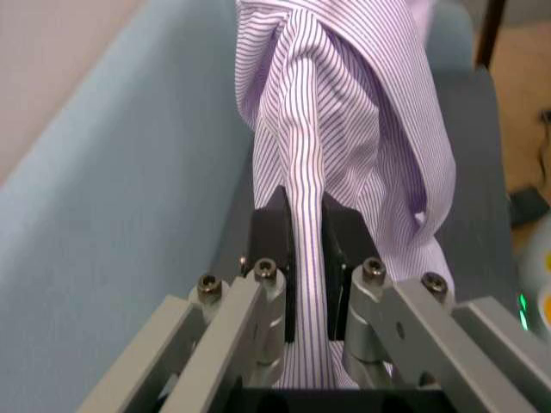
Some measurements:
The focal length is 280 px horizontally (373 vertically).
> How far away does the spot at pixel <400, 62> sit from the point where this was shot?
6.2 inches
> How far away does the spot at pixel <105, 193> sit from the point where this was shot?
19.5 inches
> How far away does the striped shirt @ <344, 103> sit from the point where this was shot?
6.1 inches
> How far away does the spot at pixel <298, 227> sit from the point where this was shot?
4.8 inches
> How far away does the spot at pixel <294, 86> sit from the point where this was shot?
5.7 inches
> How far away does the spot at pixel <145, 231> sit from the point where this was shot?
22.0 inches
